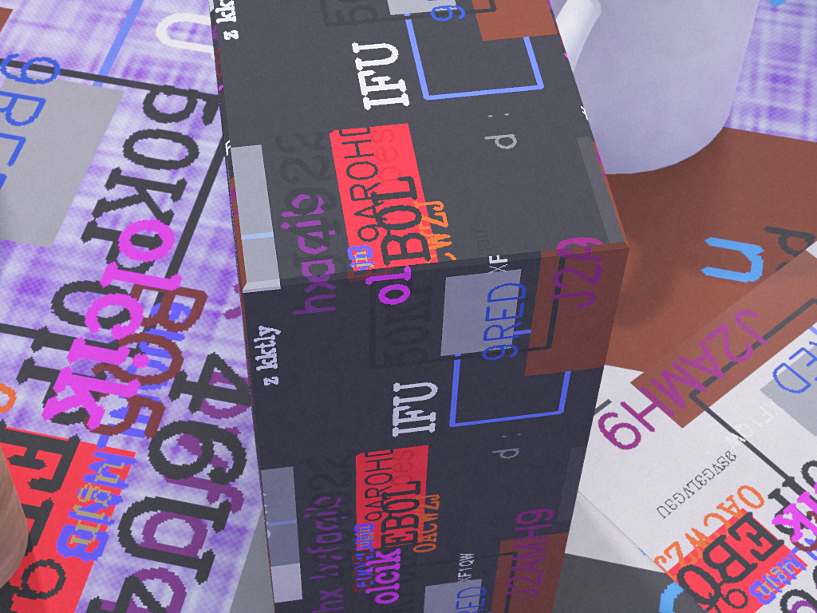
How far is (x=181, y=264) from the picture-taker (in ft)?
1.477

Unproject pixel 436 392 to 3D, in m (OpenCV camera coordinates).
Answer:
(0.005, 0.016, 0.280)

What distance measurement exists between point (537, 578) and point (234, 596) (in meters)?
0.084

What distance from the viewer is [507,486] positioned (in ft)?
1.019

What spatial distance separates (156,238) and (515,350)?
208 millimetres

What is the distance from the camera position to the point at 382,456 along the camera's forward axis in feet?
0.965

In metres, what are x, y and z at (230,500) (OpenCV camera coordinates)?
(-0.047, 0.051, 0.401)

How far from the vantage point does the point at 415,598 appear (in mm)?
343

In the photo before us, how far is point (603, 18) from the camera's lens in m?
0.428

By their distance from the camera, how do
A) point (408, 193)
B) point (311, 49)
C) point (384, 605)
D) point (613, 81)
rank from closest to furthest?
point (408, 193) → point (311, 49) → point (384, 605) → point (613, 81)

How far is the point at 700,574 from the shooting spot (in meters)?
0.390

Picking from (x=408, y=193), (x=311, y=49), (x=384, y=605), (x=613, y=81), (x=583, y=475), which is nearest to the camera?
(x=408, y=193)

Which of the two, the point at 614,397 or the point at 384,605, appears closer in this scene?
the point at 384,605

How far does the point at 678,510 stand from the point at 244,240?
190mm

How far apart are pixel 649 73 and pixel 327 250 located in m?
0.217

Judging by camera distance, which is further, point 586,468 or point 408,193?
point 586,468

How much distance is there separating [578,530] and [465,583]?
6.4 cm

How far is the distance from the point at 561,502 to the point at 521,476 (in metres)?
0.016

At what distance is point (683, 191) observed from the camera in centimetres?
47.3

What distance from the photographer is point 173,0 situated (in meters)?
0.522

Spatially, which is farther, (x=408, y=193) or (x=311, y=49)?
(x=311, y=49)

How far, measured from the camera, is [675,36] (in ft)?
1.422

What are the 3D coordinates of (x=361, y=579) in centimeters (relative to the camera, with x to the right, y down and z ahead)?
(-1.0, 6.0, 33.2)
